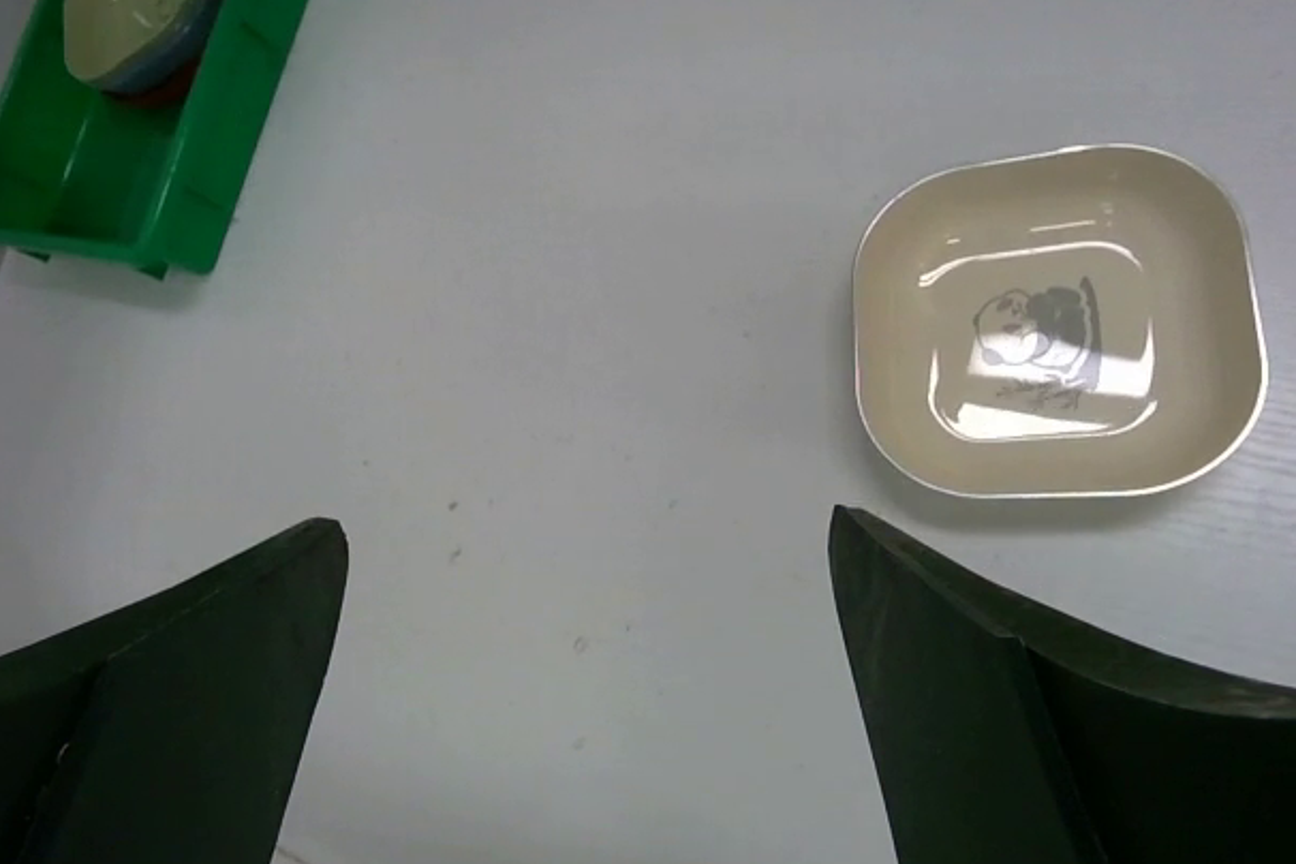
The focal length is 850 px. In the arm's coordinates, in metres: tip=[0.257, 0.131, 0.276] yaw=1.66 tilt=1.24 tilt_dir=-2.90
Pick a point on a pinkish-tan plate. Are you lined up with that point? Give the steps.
Pinkish-tan plate: at (1061, 332)
Where the gripper would land if it went straight down: (843, 637)
Gap right in the picture ≈ 0.105 m
Gap up in the picture ≈ 0.119 m
Picture right, in the arm's axes = (cos(yaw), sin(yaw)) = (cos(1.66), sin(1.66)) = (-0.089, 0.996)
Picture up, in the arm's axes = (-sin(yaw), cos(yaw)) = (-0.996, -0.089)
Move = gap right × picture right + gap up × picture up = 0.105 × (-0.089, 0.996) + 0.119 × (-0.996, -0.089) = (-0.128, 0.094) m
Goal = tip + move = (0.257, 0.131) + (-0.128, 0.094) = (0.129, 0.225) m
Distance to move = √((-0.128)² + 0.094²) = 0.159 m
Lined up (within 0.02 m)? 0.159 ≥ 0.02, so no
